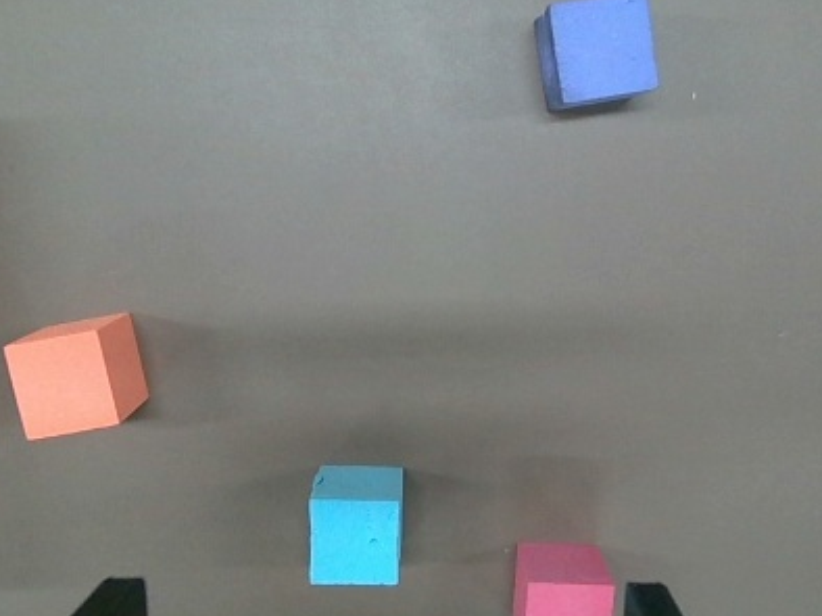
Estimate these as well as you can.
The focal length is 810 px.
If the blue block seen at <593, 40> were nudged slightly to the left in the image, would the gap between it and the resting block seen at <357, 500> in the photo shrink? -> Yes.
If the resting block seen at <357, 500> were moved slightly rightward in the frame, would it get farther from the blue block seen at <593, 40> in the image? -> No.
